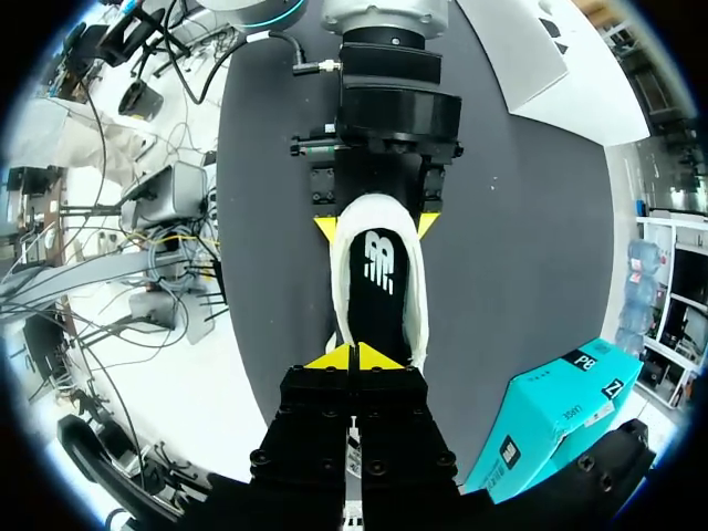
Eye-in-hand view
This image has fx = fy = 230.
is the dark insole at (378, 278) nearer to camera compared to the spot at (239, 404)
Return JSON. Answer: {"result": true}
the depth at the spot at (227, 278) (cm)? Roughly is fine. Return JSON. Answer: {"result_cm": 27}
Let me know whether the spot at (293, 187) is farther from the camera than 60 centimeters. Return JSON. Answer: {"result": false}
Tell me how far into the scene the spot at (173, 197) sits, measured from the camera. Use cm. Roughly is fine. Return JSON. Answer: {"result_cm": 68}
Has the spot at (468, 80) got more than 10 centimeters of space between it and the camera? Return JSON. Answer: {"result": true}
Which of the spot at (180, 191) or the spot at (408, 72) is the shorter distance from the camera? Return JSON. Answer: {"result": "spot at (408, 72)"}
